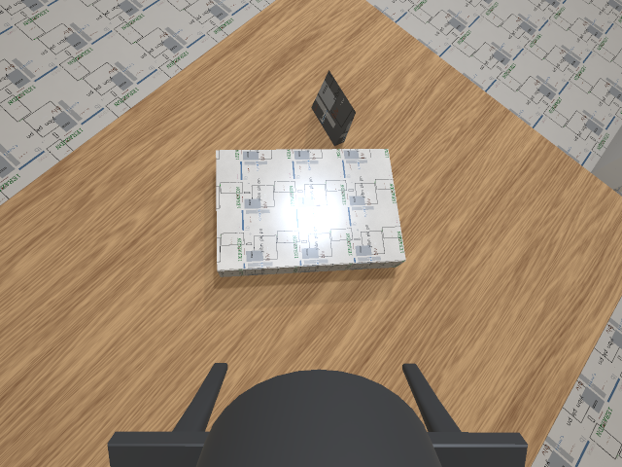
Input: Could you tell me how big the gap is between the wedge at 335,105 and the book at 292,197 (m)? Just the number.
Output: 0.02
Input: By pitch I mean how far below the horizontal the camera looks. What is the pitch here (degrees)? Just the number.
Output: 71
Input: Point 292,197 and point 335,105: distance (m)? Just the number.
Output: 0.13
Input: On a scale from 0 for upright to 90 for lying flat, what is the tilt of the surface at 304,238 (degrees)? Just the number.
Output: 90
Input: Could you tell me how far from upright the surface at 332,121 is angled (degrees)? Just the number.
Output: 13
